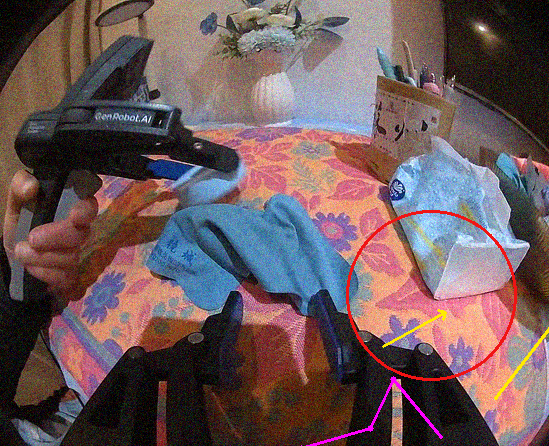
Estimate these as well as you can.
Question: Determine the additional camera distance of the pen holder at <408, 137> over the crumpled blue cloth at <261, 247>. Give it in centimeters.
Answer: 3.5 cm.

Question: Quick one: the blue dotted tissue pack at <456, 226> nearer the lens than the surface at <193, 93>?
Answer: Yes.

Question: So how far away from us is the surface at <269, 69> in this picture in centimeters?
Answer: 30.2 cm.

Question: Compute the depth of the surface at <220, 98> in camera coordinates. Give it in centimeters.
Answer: 46.1 cm.

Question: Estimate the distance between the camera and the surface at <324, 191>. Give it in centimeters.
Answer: 20.4 cm.

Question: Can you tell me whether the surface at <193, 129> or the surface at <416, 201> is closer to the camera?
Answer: The surface at <416, 201>.

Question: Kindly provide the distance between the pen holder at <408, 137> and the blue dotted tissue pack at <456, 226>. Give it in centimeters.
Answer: 10.6 cm.

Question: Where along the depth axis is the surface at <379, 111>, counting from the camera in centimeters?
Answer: 17.6 cm.

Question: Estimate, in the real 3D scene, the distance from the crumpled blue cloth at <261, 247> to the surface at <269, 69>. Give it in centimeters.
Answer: 37.5 cm.

